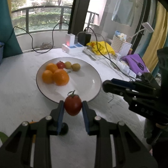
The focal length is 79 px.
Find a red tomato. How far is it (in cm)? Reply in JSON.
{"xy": [73, 106], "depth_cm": 11.1}
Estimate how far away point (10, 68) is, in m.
0.23
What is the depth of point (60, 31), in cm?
148.9
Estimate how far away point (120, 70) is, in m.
0.28
